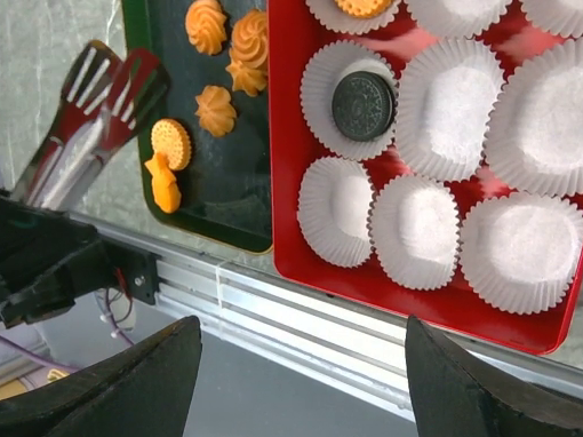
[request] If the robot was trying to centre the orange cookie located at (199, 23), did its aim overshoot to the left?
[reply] no
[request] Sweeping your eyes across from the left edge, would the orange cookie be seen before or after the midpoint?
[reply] before
